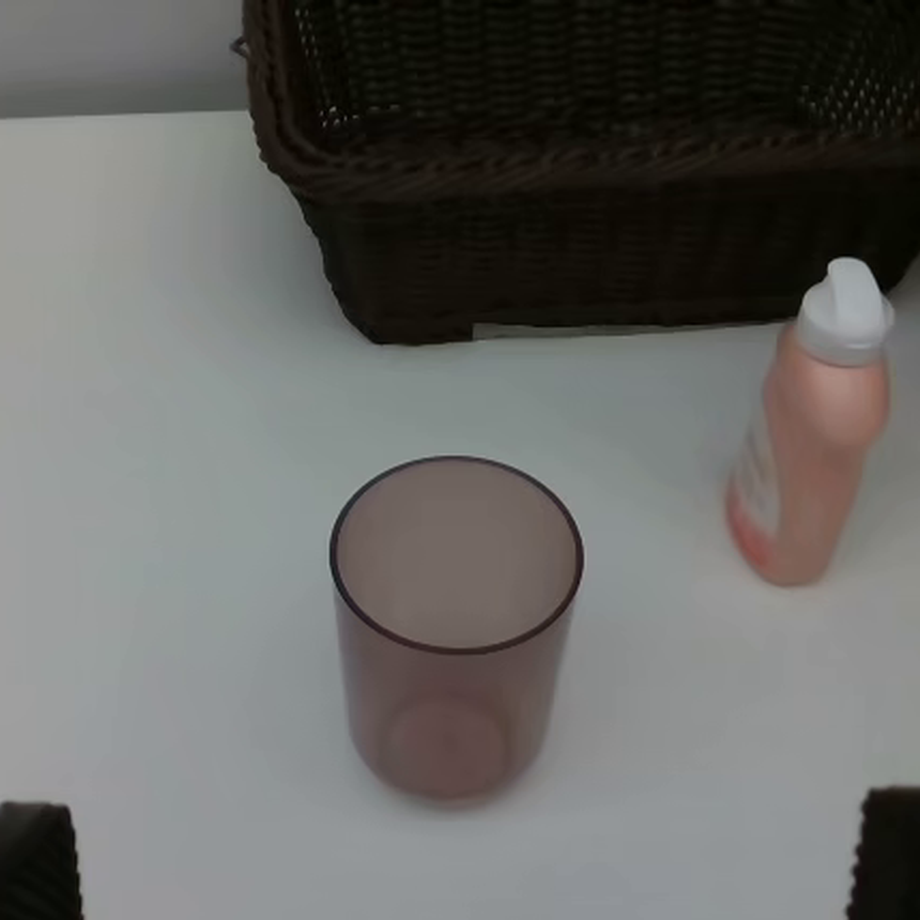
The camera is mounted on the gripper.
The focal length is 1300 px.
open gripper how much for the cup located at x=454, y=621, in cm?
Approx. 6.2 cm
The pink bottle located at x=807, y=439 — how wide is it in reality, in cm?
Approx. 4.0 cm
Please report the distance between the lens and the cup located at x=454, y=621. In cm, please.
Approx. 41.3 cm
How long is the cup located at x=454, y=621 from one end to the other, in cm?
Approx. 10.9 cm
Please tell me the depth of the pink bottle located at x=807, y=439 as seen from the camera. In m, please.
Approx. 0.425 m
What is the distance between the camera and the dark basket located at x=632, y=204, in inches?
Approx. 19.3 in
